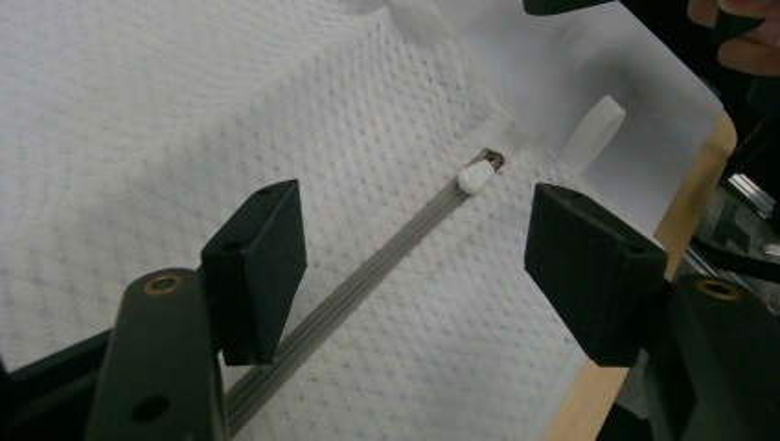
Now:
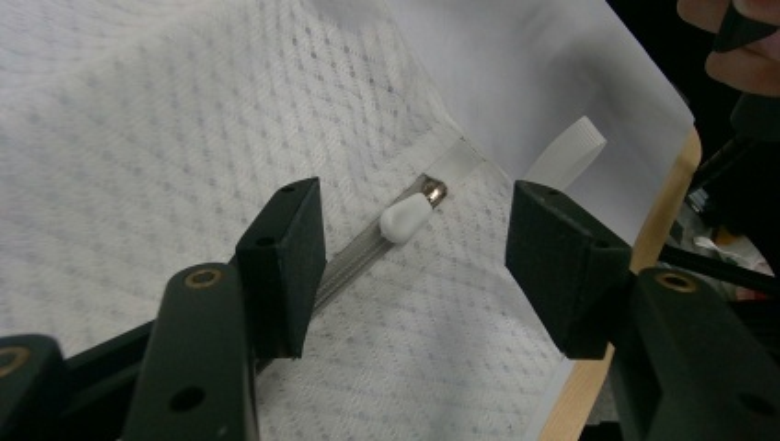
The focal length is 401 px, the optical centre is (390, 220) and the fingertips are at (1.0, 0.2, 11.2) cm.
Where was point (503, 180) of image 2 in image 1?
[547, 153]
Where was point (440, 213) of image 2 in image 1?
[500, 174]
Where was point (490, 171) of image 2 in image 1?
[536, 146]
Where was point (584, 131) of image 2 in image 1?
[607, 106]
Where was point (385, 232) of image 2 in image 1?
[463, 185]
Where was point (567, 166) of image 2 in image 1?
[596, 135]
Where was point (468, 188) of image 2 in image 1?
[520, 157]
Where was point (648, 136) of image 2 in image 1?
[675, 124]
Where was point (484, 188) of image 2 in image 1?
[533, 157]
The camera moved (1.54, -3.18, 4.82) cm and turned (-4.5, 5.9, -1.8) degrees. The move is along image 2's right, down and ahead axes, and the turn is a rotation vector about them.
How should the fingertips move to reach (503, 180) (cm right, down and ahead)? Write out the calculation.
Same point in image 1: (547, 153)
Lens distortion: small
Without the rotation = (547, 153) rotated by (4.5, -5.9, 1.8) degrees = (506, 127)
Parallax in y = 127 − 180 = -53 px
Pixels from centre = 127 − 220 = -93 px
Depth = (focal length × move down − pixels from centre × move ahead) / parallax = (401 × (-3.18) − (-93) × 4.82) / (-53) = (-1275.18 − (-448.26)) / (-53) = -826.92 / (-53) = 15.6 cm
Right of the camera = (x − centre x) × depth / focal length = (503 − 390) × 15.6 / 401 = 4.4 cm
Down from the camera = (y − centre y) × depth / focal length = (180 − 220) × 15.6 / 401 = -1.6 cm
Offset = (right, down, depth) − fingertips = (4.4, -1.6, 15.6) − (1.0, 0.2, 11.2) = (3.4, -1.8, 4.4) cm
If I closed now, would that point be between the fingertips? no
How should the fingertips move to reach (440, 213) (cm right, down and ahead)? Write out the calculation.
Same point in image 1: (500, 174)
Lens distortion: small
Without the rotation = (500, 174) rotated by (4.5, -5.9, 1.8) degrees = (460, 146)
Parallax in y = 146 − 213 = -67 px
Pixels from centre = 146 − 220 = -74 px
Depth = (focal length × move down − pixels from centre × move ahead) / parallax = (401 × (-3.18) − (-74) × 4.82) / (-67) = (-1275.18 − (-356.68)) / (-67) = -918.5 / (-67) = 13.7 cm
Right of the camera = (x − centre x) × depth / focal length = (440 − 390) × 13.7 / 401 = 1.7 cm
Down from the camera = (y − centre y) × depth / focal length = (213 − 220) × 13.7 / 401 = -0.2 cm
Offset = (right, down, depth) − fingertips = (1.7, -0.2, 13.7) − (1.0, 0.2, 11.2) = (0.7, -0.4, 2.5) cm
If I closed now, would that point be between the fingertips? no
